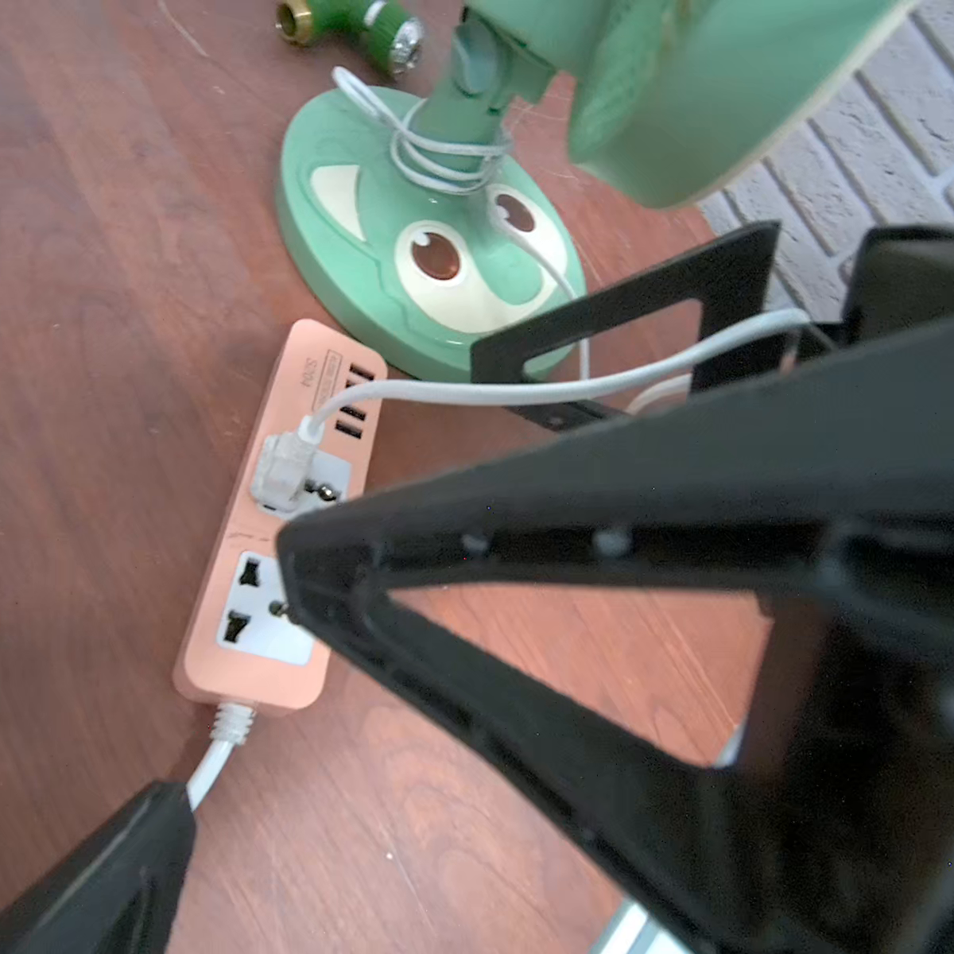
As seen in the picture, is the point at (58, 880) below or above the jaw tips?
below
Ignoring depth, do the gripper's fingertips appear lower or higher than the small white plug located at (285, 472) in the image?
lower
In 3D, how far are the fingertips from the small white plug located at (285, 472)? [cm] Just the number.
14.8
